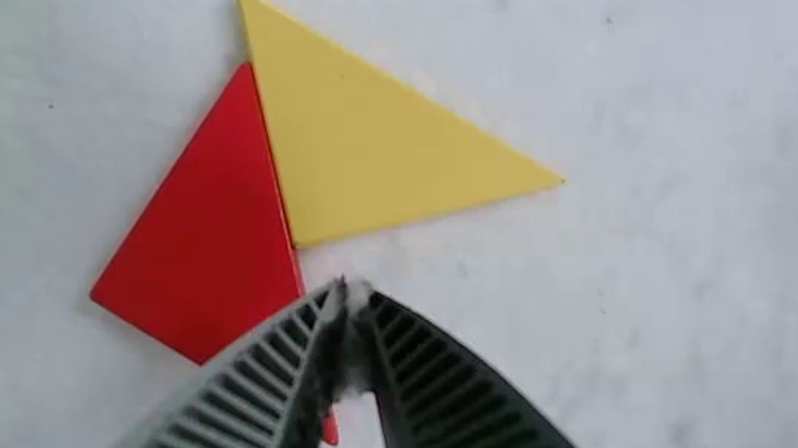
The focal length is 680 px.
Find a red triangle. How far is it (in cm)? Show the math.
Pixel: (206, 229)
Opposite edges: (165, 178), (297, 266)
Size in the image = √((297 - 165)² + (266 - 178)²) = 159 px
Physical size ≈ 3.7 cm
Depth = focal length · physical size / size in the image = 680 · 3.7 / 159 = 15.8 cm
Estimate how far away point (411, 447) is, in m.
0.093
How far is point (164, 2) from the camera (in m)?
0.165
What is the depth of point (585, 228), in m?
0.159
